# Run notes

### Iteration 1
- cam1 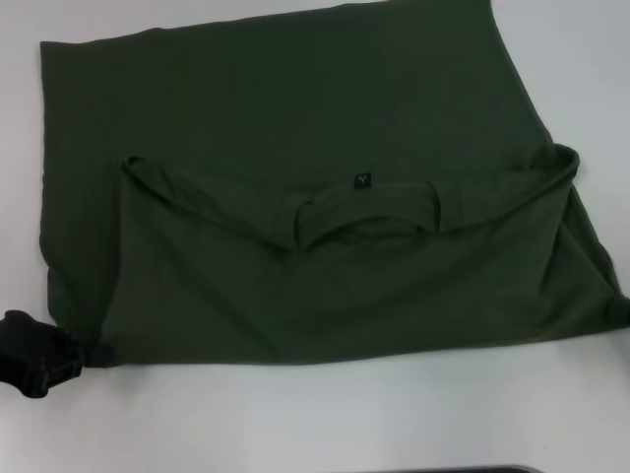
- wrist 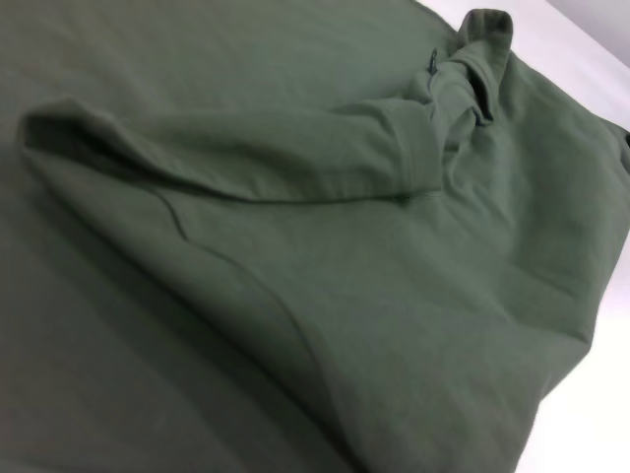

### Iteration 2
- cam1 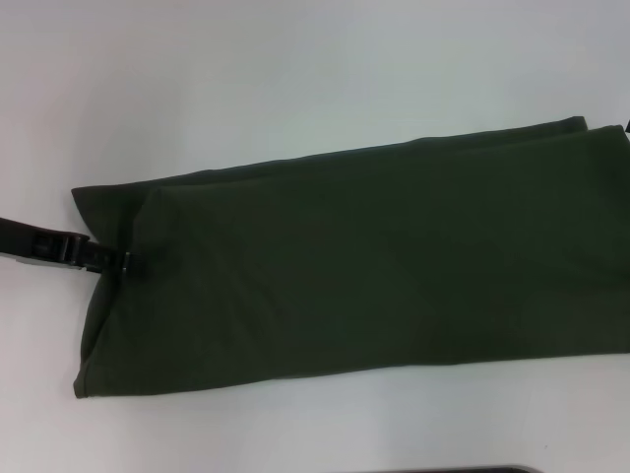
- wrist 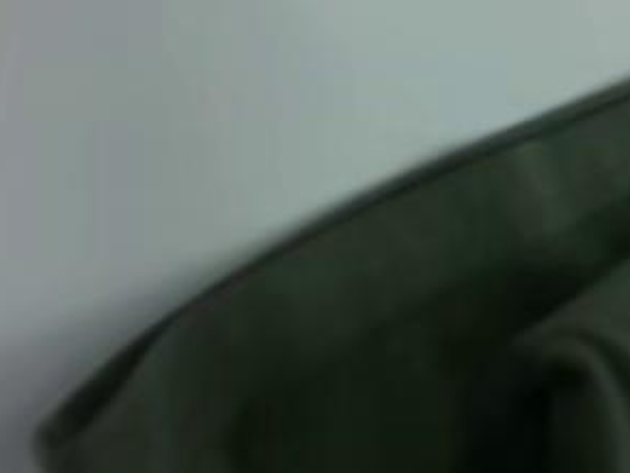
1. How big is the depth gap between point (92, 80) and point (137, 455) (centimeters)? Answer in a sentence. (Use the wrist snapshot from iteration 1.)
Point (92, 80) sits 9.5 centimetres further back.
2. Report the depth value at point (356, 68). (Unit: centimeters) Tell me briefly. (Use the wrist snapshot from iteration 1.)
About 40.7 centimetres from the camera.
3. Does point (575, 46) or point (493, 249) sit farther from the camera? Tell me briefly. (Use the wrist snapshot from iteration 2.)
Farther: point (575, 46)
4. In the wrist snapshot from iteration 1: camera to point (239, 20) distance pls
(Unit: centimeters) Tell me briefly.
Depth: 37.5 centimetres.
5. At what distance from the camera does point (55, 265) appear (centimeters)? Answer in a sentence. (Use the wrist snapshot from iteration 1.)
Point (55, 265) sits about 21.3 centimetres away.
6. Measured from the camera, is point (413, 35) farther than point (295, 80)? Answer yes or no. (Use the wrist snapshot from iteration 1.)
Yes
